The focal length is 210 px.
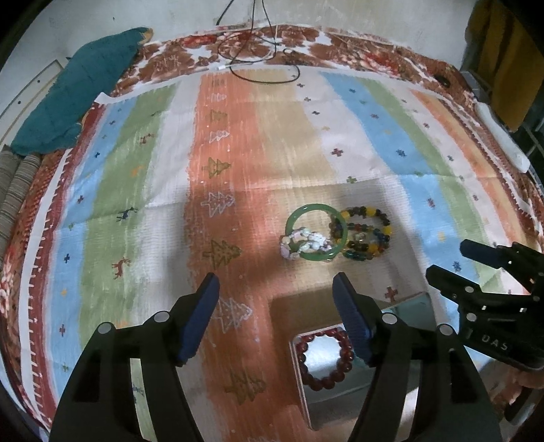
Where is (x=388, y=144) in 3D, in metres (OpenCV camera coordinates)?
(0.221, -0.146, 0.338)

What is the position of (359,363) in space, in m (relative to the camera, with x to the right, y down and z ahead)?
(0.094, 0.155, 0.176)

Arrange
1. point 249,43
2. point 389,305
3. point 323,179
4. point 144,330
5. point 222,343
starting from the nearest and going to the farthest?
point 144,330
point 222,343
point 389,305
point 323,179
point 249,43

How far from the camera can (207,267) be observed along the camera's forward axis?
0.724 ft

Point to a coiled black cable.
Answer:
(258, 56)

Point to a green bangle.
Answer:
[293,220]

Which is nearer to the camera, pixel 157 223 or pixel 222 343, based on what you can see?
pixel 222 343

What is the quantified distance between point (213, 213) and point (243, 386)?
0.199m

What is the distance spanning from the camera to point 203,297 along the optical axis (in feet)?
0.308

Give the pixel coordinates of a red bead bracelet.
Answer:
(321, 382)

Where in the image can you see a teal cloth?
[79,90]

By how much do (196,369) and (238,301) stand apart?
8.8 cm

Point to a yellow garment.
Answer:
[502, 59]

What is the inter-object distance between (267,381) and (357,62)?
0.867 m

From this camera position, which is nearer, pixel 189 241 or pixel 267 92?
pixel 189 241

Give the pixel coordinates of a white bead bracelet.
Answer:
[303,242]

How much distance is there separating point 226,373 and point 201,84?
1.801 ft

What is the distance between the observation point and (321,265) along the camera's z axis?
0.761ft

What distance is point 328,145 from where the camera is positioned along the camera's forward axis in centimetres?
32.1

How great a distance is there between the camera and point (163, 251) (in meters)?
0.225

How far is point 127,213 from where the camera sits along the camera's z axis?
0.812ft

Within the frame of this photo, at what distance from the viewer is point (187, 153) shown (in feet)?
0.986

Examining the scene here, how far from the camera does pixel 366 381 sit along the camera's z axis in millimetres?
166
